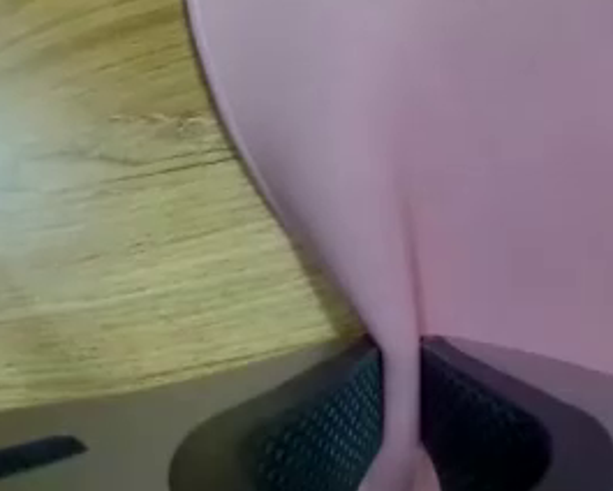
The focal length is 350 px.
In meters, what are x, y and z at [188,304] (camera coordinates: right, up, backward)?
(-0.042, -0.021, -0.129)

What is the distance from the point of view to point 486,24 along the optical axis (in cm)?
11.5

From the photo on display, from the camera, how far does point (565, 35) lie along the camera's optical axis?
0.109m

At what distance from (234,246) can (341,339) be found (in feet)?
0.159

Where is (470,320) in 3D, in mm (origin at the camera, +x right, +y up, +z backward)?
(58, -30, -120)

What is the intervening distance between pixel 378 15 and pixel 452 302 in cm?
12.0

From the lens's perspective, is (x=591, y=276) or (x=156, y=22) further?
(x=156, y=22)

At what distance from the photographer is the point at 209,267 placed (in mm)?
129

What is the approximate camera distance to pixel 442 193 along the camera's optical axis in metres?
0.121

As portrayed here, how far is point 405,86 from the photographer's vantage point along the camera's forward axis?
121 millimetres

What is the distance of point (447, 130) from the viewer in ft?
0.392

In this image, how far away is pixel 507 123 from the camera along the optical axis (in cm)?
11.5

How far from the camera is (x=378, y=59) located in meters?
0.123

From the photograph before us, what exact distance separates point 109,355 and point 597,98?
227 millimetres

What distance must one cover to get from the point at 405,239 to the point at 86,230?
0.400 feet

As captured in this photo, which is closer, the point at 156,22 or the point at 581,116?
the point at 581,116

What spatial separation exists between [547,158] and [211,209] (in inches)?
5.16

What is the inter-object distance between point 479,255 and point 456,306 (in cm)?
2.1

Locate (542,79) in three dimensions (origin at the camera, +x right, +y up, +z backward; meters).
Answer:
(0.097, 0.067, -0.112)

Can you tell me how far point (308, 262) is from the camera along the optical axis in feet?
0.426
